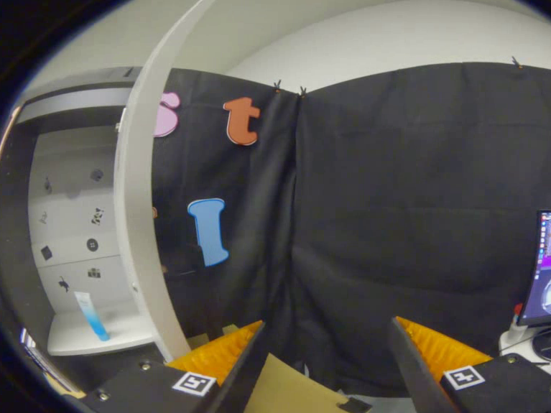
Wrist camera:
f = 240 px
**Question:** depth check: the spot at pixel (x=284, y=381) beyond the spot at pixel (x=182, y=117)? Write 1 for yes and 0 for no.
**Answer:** 0

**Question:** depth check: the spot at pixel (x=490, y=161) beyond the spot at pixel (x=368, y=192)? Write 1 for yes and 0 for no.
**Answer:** 0

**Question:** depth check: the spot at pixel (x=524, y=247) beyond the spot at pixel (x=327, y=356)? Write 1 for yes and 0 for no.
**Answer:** 0

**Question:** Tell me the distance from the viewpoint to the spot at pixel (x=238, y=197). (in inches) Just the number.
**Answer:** 44.9

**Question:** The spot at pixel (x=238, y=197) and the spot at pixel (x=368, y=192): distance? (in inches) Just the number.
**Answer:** 23.8

